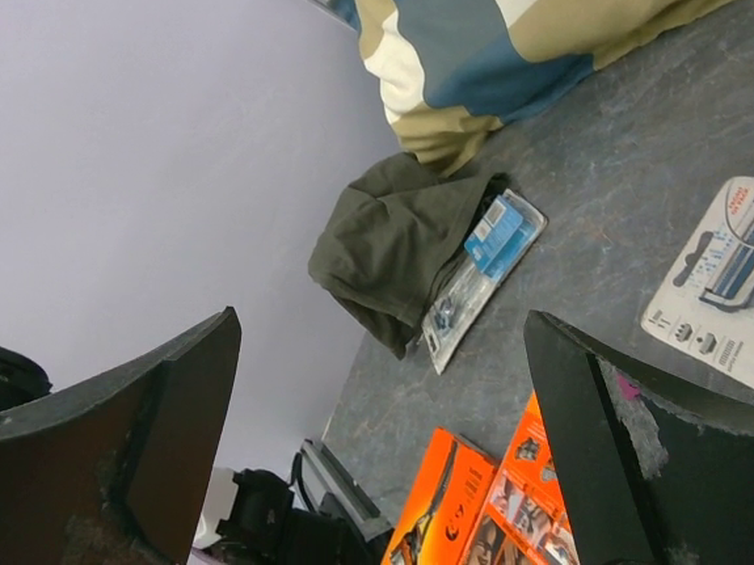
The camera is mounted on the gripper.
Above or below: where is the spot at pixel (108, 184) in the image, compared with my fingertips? above
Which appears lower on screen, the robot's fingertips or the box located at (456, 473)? the box located at (456, 473)
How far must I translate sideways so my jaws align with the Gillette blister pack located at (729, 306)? 17.6 centimetres to the right
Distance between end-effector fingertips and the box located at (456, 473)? 29.9 centimetres
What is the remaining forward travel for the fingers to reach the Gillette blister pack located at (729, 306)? 6.4 centimetres
